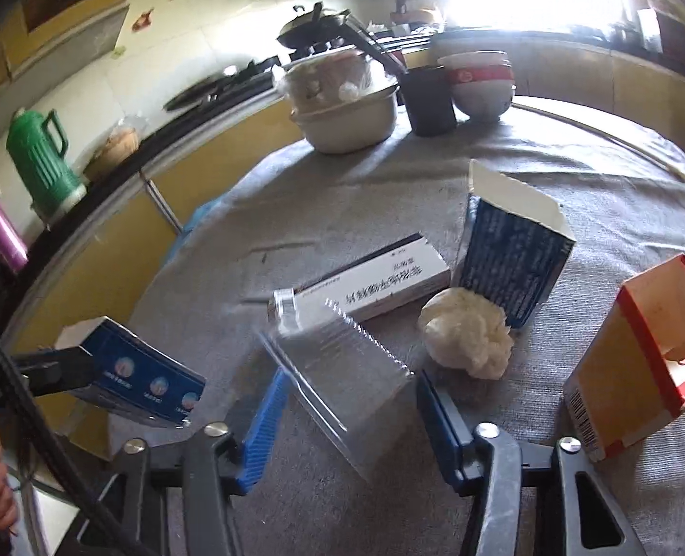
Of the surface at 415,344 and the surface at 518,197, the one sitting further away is the surface at 415,344.
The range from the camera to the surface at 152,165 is 0.447 meters.
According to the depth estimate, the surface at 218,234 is 0.365 meters from the camera.
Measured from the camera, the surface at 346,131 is 0.385 meters away.
